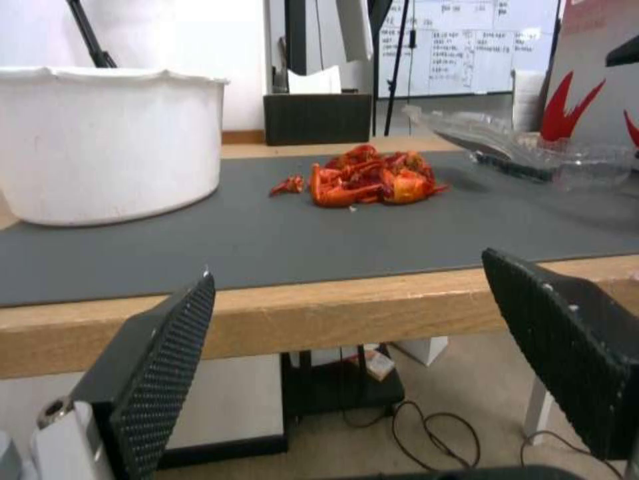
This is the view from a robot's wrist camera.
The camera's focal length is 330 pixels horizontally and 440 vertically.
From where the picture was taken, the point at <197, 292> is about 10.6 cm away.
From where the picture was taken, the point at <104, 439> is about 6.5 cm away.
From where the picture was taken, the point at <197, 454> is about 100.3 cm away.
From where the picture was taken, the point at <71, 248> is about 23.2 cm away.
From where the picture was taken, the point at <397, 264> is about 20.0 cm away.
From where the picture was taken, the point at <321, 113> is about 68.0 cm away.
